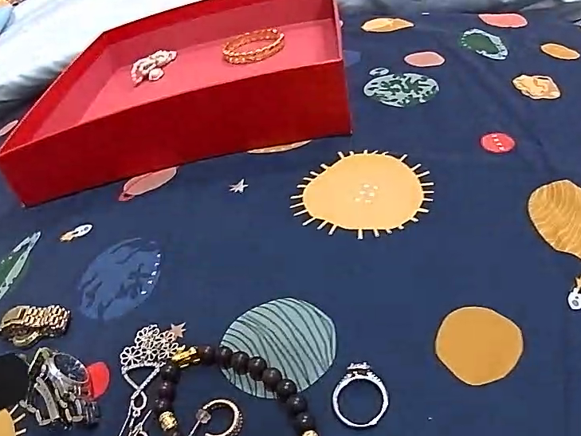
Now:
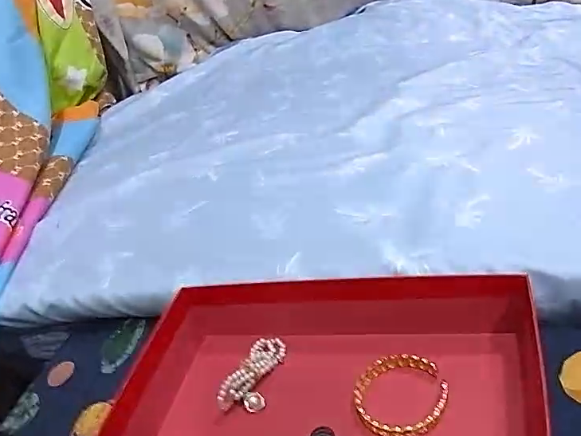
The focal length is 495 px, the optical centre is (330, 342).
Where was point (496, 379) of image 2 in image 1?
[318, 32]
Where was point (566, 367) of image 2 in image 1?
[367, 23]
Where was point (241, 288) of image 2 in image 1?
[145, 20]
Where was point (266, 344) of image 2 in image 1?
[162, 53]
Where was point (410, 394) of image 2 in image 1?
[259, 43]
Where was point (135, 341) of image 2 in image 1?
hidden
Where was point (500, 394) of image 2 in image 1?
[320, 36]
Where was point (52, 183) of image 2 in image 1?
out of view
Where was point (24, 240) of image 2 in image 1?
out of view
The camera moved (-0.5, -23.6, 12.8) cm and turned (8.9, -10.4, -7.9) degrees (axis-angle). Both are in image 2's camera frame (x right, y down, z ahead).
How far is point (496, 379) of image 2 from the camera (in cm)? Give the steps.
Same point in image 1: (318, 32)
Lens distortion: too large to triangulate
Depth ≈ 29.1 cm
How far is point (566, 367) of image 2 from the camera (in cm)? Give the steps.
Same point in image 1: (367, 23)
Lens distortion: too large to triangulate
Depth ≈ 28.5 cm
